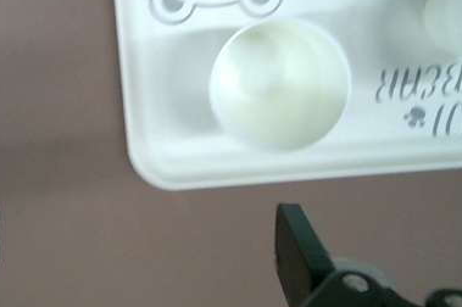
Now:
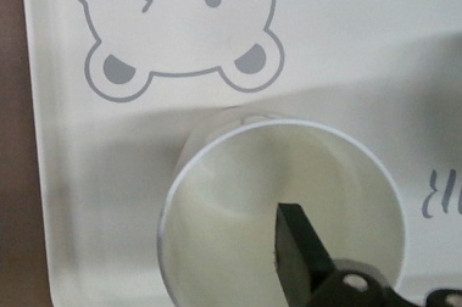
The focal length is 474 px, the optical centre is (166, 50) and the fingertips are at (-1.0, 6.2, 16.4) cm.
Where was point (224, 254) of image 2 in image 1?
[244, 116]
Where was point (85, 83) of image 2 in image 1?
[150, 11]
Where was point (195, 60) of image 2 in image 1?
out of view
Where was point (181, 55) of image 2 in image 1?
out of view
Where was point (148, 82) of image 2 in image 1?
[192, 10]
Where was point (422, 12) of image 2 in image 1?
out of view
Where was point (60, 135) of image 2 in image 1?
[133, 46]
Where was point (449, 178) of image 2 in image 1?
[394, 75]
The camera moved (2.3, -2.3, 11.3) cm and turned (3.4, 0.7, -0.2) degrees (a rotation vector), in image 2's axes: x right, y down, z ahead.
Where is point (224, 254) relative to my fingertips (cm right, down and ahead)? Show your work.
Same point in image 1: (244, 116)
Lens distortion: small
Corrected for the turn = (244, 116) rotated by (-3.4, -0.7, 0.2) degrees = (239, 145)
Disparity in y = 145 - 254 = -109 px
Pixels from centre = 145 - 50 = 95 px
Depth = (focal length · move down - pixels from centre · move ahead) / disparity = (474 · (-2.3) - 95 · 11.3) / (-109) = (-1090.2 - 1073.5) / (-109) = -2163.7 / (-109) = 19.9 cm
Right of the camera = (x - centre x) · depth / focal length = (224 - 166) · 19.9 / 474 = 2.4 cm
Down from the camera = (y - centre y) · depth / focal length = (254 - 50) · 19.9 / 474 = 8.6 cm
From the fingertips = (right, down, depth) - fingertips = (2.4, 8.6, 19.9) - (-1.0, 6.2, 16.4) = (3.4, 2.4, 3.5) cm
If I closed now, would that point be between the fingertips? no
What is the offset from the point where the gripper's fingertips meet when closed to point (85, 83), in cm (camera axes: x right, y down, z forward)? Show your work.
Same point in image 1: (150, 11)
Lens distortion: small
Corrected for the turn = (150, 11) rotated by (-3.4, -0.7, 0.2) degrees = (144, 39)
Disparity in x = 144 - 85 = 59 px
Pixels from centre = 144 - 166 = -22 px
Depth = (focal length · move right - pixels from centre · move ahead) / disparity = (474 · 2.3 - (-22) · 11.3) / 59 = (1090.2 - (-248.6)) / 59 = 1338.8 / 59 = 22.7 cm
Right of the camera = (x - centre x) · depth / focal length = (85 - 166) · 22.7 / 474 = -3.9 cm
Down from the camera = (y - centre y) · depth / focal length = (83 - 50) · 22.7 / 474 = 1.6 cm
From the fingertips = (right, down, depth) - fingertips = (-3.9, 1.6, 22.7) - (-1.0, 6.2, 16.4) = (-2.9, -4.6, 6.3) cm
If I closed now, would that point be between the fingertips? no
